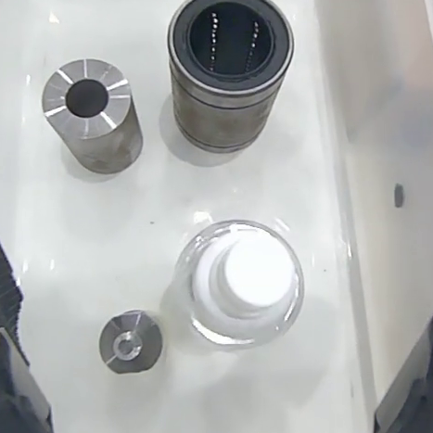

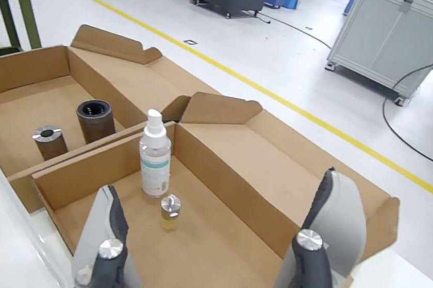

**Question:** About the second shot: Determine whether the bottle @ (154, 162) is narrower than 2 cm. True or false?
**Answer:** false

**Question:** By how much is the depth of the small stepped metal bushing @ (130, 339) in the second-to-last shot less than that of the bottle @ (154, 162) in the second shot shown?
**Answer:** 15.1 cm

